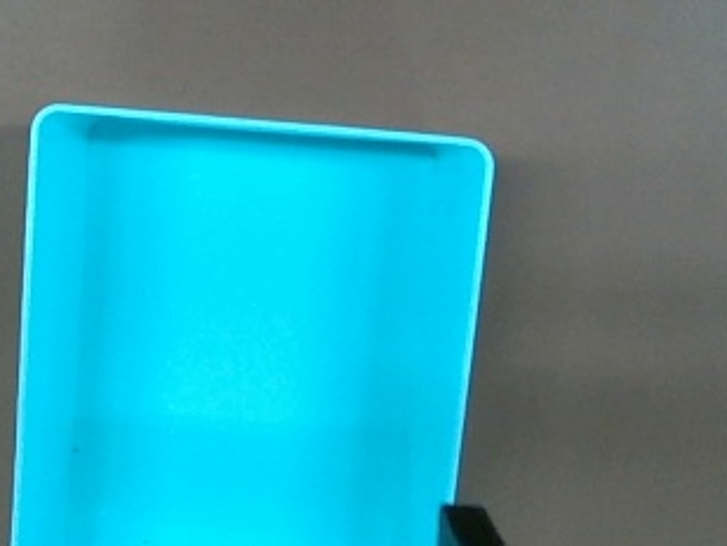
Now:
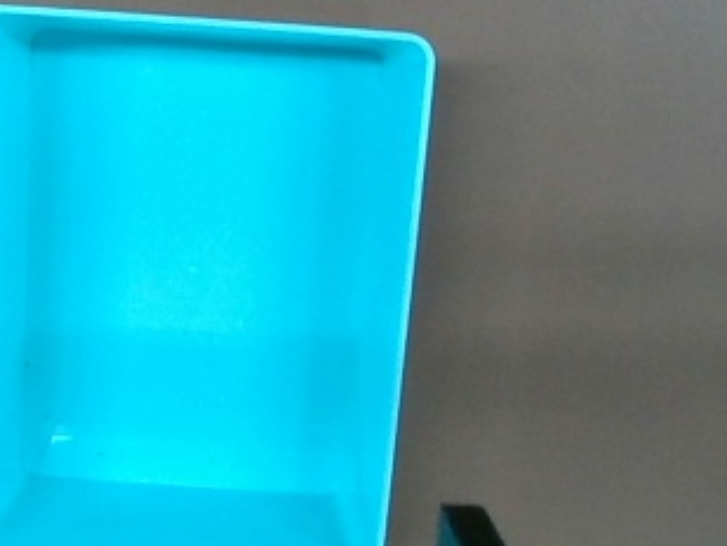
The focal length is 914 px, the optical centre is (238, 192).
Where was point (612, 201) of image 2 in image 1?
[668, 299]
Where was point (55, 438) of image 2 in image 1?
[101, 525]
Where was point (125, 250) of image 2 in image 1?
[177, 338]
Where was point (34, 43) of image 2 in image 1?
[91, 133]
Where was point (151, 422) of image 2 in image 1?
[198, 511]
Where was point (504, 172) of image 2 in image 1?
[558, 269]
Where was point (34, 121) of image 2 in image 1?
[90, 209]
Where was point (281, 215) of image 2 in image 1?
[333, 307]
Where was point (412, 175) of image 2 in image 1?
[470, 278]
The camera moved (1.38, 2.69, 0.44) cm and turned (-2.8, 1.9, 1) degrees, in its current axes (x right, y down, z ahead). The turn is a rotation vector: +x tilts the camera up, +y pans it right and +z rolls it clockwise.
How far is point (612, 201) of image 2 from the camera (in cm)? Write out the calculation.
Match in image 1: (668, 299)
Lens distortion: small
With the camera's turn undone = (668, 299) rotated by (2.8, -1.9, -1) degrees = (631, 246)
Shift in y = 246 - 201 = 45 px
Pixels from centre = 246 - 192 = 54 px
Depth = (focal length * move down - pixels from centre * move ahead) / shift = (914 * 2.69 - 54 * 0.44) / 45 = (2458.66 - 23.76) / 45 = 2434.9 / 45 = 54.1 cm
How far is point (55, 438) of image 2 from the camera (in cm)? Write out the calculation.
Match in image 1: (101, 525)
Lens distortion: small
With the camera's turn undone = (101, 525) rotated by (2.8, -1.9, -1) degrees = (78, 479)
Shift in y = 479 - 438 = 41 px
Pixels from centre = 479 - 192 = 287 px
Depth = (focal length * move down - pixels from centre * move ahead) / shift = (914 * 2.69 - 287 * 0.44) / 41 = (2458.66 - 126.28) / 41 = 2332.38 / 41 = 56.9 cm
